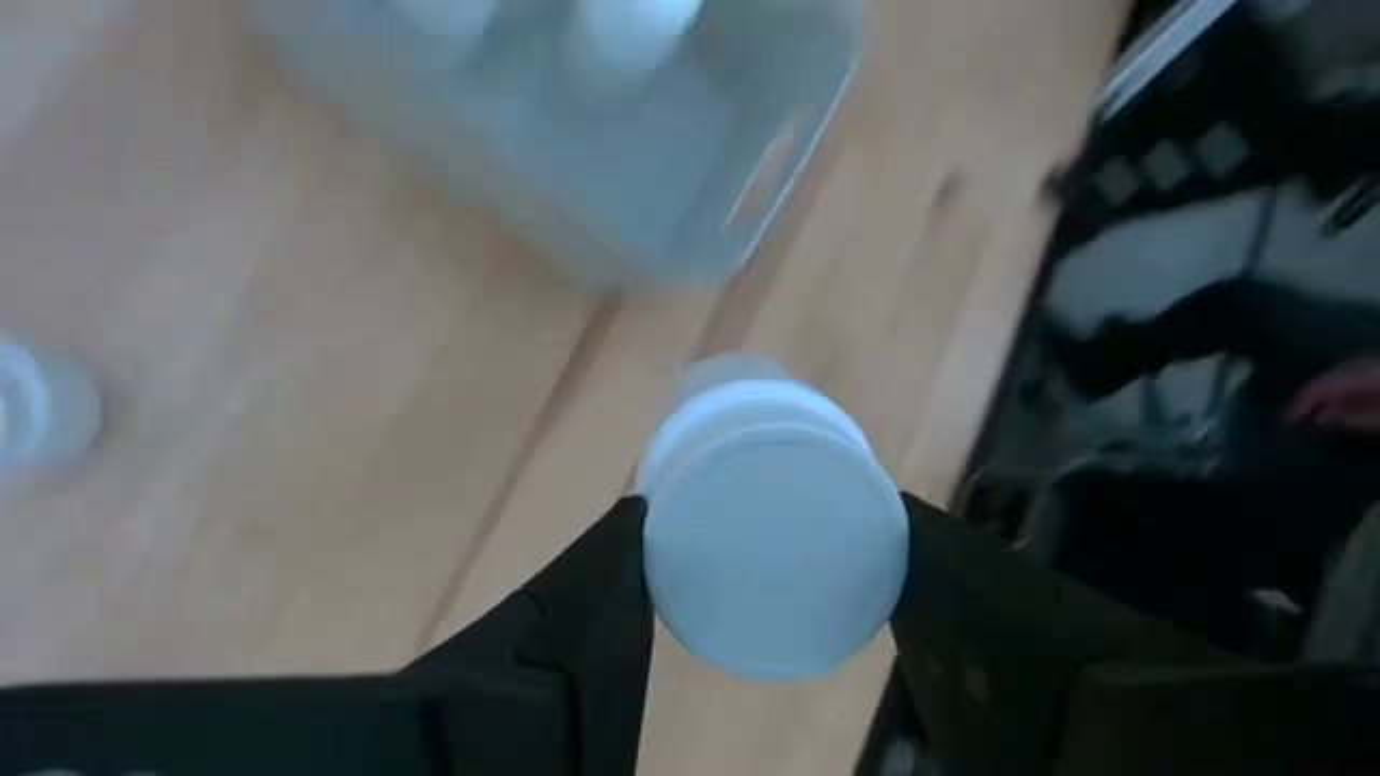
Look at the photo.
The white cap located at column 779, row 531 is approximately 3.5 cm in width.
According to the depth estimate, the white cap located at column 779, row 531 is 9.1 cm from the camera.
